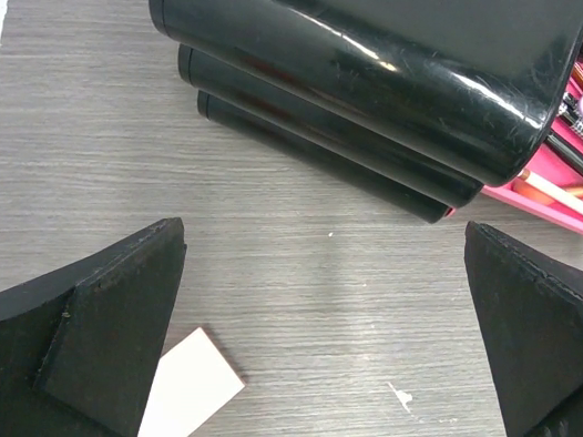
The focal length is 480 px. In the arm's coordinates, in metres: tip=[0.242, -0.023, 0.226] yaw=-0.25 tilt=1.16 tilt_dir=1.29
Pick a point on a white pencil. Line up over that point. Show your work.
White pencil: at (544, 186)
Spot straight below the gripper: (306, 281)
Error right in the image ~ 0.146 m
Error up in the image ~ 0.053 m
Image right, in the arm's axes = (cos(yaw), sin(yaw)) = (cos(-0.25), sin(-0.25)) = (0.969, -0.247)
Image up, in the arm's axes = (-sin(yaw), cos(yaw)) = (0.247, 0.969)
Move = error right * image right + error up * image up = 0.146 * (0.969, -0.247) + 0.053 * (0.247, 0.969) = (0.155, 0.015) m
New position = tip + move = (0.242, -0.023) + (0.155, 0.015) = (0.397, -0.008) m
Length of the move = sqrt(0.155**2 + 0.015**2) = 0.156 m
Lined up already (within 0.02 m)? 0.156 >= 0.02, so no
